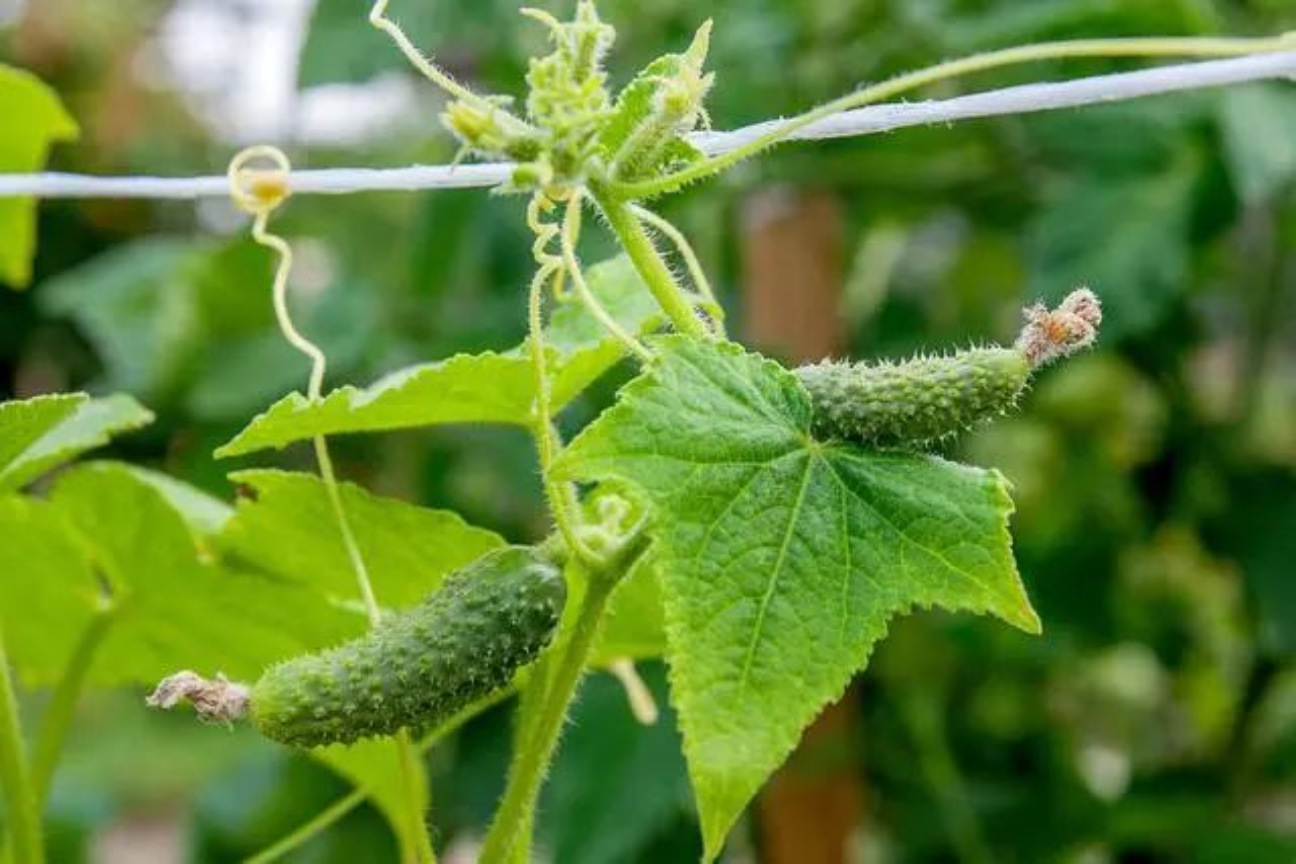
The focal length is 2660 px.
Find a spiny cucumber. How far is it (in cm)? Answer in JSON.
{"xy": [401, 660], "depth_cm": 42.7}
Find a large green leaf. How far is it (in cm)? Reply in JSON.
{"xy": [468, 379], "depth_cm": 46.3}
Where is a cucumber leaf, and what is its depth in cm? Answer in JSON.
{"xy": [320, 553], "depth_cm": 52.0}
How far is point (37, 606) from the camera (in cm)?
57.6
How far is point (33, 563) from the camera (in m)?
0.567
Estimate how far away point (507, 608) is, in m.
0.431
